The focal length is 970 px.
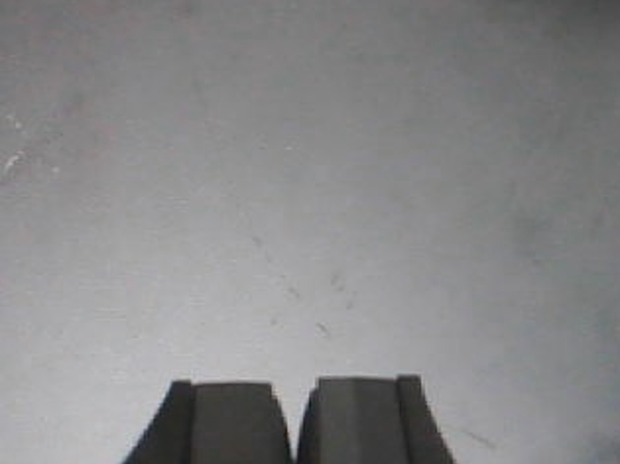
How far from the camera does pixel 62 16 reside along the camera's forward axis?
0.268m

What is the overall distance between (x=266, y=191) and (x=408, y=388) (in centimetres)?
18.1

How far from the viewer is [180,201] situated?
0.888 feet

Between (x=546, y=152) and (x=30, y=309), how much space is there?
0.637 feet

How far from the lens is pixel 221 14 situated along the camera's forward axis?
295mm

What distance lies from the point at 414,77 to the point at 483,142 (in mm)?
33

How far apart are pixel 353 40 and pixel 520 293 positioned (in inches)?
3.97

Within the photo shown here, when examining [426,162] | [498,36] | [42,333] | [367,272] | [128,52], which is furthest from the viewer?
[498,36]

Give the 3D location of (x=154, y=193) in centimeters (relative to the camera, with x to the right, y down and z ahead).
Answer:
(-4.3, -1.1, 26.8)

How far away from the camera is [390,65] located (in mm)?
323

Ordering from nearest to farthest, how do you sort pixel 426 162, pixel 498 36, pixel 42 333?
1. pixel 42 333
2. pixel 426 162
3. pixel 498 36

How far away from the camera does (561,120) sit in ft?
1.173

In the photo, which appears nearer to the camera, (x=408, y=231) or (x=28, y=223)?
(x=28, y=223)

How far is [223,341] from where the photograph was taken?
0.874ft

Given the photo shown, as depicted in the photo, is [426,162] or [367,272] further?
[426,162]

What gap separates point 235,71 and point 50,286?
0.291 feet

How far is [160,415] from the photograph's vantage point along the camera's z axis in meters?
0.103

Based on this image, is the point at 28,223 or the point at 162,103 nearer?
the point at 28,223

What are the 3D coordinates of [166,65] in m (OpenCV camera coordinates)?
(-0.042, -0.048, 0.280)

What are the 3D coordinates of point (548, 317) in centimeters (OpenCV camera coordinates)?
(7.9, 2.9, 32.8)

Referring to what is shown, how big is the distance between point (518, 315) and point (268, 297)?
92 millimetres

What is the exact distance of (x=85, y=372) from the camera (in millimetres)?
245

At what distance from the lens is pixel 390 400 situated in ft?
0.352
